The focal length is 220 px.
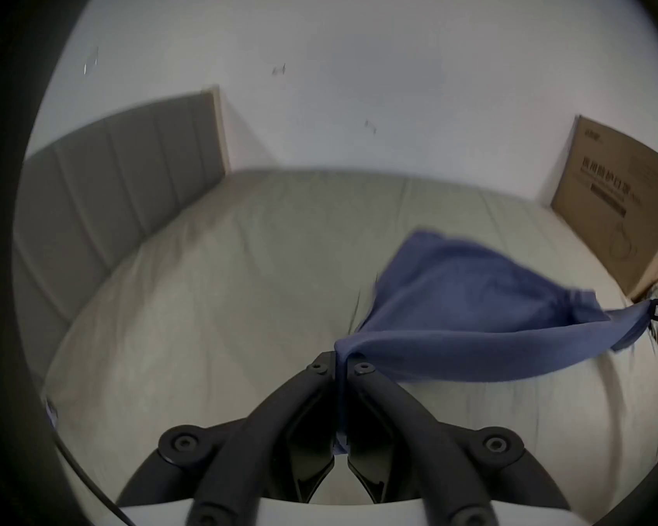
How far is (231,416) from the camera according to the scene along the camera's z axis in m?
0.19

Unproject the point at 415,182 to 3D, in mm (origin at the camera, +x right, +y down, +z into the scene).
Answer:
(303, -285, 699)

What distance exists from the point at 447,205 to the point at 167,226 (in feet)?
2.64

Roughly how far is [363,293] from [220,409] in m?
0.25

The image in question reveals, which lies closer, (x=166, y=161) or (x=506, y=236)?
(x=506, y=236)

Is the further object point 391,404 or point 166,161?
point 166,161

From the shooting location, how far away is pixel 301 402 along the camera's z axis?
0.07 metres

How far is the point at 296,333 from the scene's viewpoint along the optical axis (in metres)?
0.27

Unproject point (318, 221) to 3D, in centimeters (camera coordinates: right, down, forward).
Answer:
(-2.5, -9.3, 48.4)

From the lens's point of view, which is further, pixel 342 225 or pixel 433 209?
pixel 433 209

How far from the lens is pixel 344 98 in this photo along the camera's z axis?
61.6 cm

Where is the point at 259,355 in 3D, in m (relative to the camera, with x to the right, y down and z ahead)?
(-0.086, 0.113, 0.249)

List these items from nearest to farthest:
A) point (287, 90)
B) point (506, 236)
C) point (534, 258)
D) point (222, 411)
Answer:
point (222, 411) → point (534, 258) → point (506, 236) → point (287, 90)

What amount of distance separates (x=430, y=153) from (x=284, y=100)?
0.57 metres

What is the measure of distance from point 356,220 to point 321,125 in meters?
0.46

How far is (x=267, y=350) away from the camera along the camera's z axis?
0.835 ft

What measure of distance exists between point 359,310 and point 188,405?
258 mm

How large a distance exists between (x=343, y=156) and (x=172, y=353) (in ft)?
2.58

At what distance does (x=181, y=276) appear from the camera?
35.3cm

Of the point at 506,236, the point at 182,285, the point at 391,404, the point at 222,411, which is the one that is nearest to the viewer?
the point at 391,404

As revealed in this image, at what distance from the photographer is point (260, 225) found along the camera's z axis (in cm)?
47.4

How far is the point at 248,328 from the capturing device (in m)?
0.28

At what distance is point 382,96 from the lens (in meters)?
0.59
